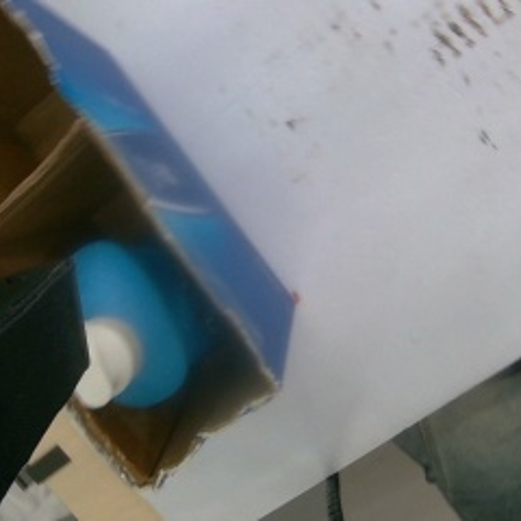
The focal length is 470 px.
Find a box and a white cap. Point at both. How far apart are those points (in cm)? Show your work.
Box: at (1, 124), depth ≈ 34.9 cm
White cap: at (111, 370), depth ≈ 19.1 cm
Offset across the image ≈ 19.9 cm
Depth offset = 34.9 - 19.1 = 15.8 cm
Distance = √(offset across the image² + depth offset²) = √(19.9² + 15.8²) = 25.4 cm
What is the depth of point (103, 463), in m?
0.44
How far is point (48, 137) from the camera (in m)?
0.37
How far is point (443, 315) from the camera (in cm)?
37.3
